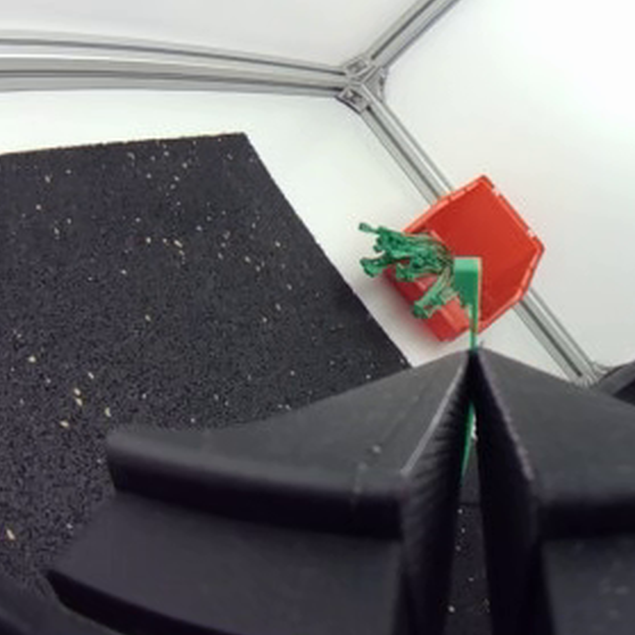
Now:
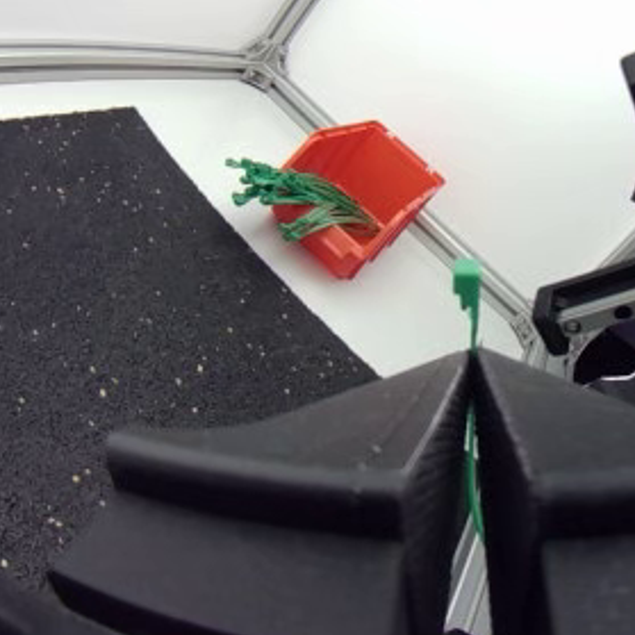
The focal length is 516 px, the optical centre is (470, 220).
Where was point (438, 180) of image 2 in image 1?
[538, 246]
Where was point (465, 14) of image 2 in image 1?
[582, 77]
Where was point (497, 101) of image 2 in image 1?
[599, 170]
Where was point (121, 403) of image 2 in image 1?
hidden
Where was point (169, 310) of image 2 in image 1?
[305, 393]
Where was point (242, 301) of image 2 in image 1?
[368, 377]
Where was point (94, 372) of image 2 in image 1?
hidden
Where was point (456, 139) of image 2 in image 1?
[552, 200]
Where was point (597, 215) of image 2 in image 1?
out of view
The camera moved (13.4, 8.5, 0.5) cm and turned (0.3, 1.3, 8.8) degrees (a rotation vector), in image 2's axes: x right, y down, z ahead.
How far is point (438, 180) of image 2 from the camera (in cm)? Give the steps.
Match in image 1: (538, 246)
Lens distortion: small
Corrected for the turn = (538, 246) rotated by (-0.3, -1.3, -8.8) degrees = (530, 239)
Shift in x = 530 - 438 = 92 px
Pixels from centre = 530 - 470 = 60 px
Depth = (focal length * move right - pixels from centre * move ahead) / shift = (516 * 13.4 - 60 * 0.5) / 92 = (6914.4 - 30) / 92 = 6884.4 / 92 = 74.8 cm
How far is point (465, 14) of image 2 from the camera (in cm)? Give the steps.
Match in image 1: (582, 77)
Lens distortion: too large to triangulate
Estimated depth: about 79.8 cm
